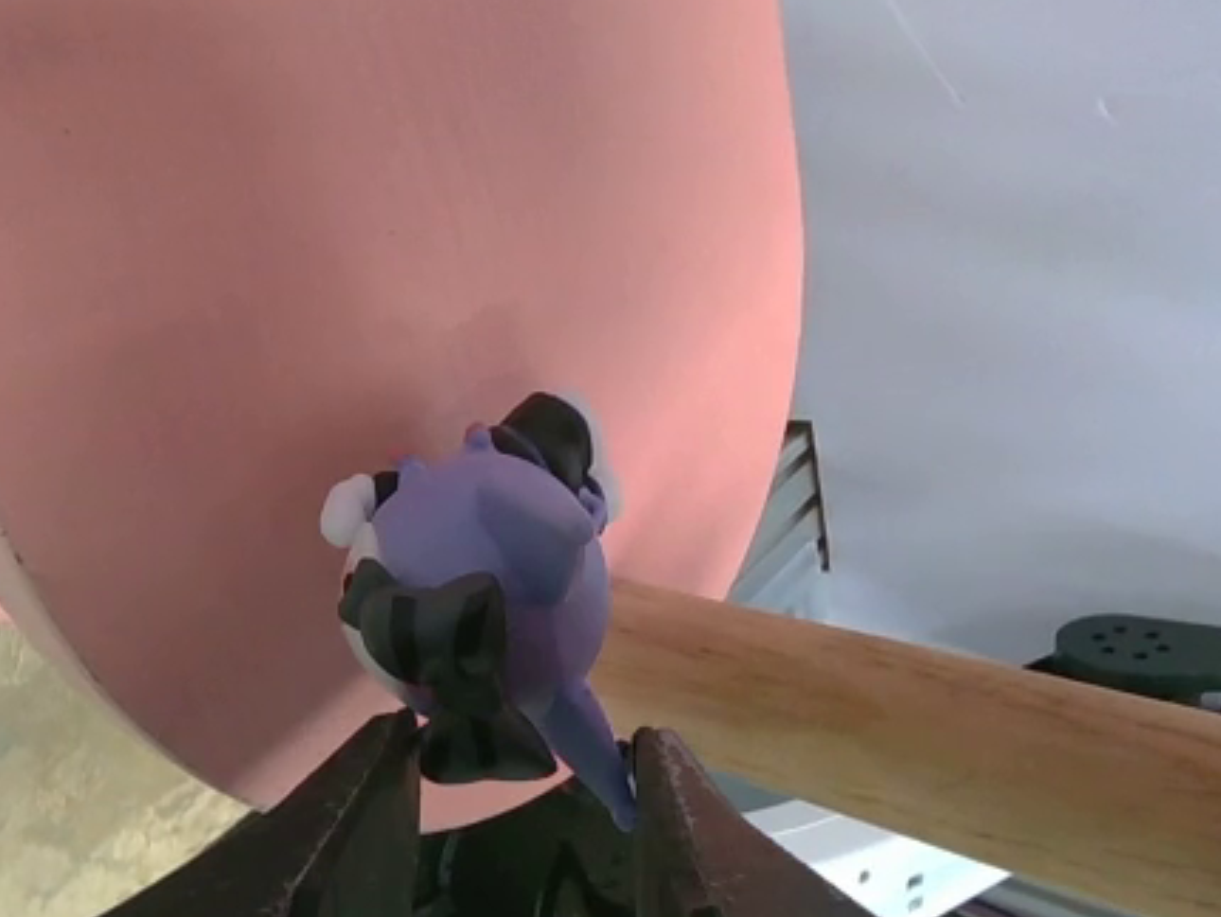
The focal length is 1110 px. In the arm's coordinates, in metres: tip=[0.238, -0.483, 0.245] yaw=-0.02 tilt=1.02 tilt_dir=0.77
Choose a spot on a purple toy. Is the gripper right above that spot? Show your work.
Purple toy: at (475, 589)
Going straight down, the gripper lands at: (525, 736)
Offset right in the image ≈ -0.016 m
Offset up in the image ≈ 0.025 m
Image right, in the arm's axes = (cos(yaw), sin(yaw)) = (cos(-0.02), sin(-0.02)) = (1.000, -0.020)
Image up, in the arm's axes = (-sin(yaw), cos(yaw)) = (0.020, 1.000)
Move = offset right * image right + offset up * image up = -0.016 * (1.000, -0.020) + 0.025 * (0.020, 1.000) = (-0.015, 0.025) m
Goal = tip + move = (0.238, -0.483) + (-0.015, 0.025) = (0.223, -0.458) m
Distance to move = sqrt((-0.015)^2 + 0.025^2) = 0.029 m
Lined up (within 0.02 m)? 0.029 >= 0.02, so no
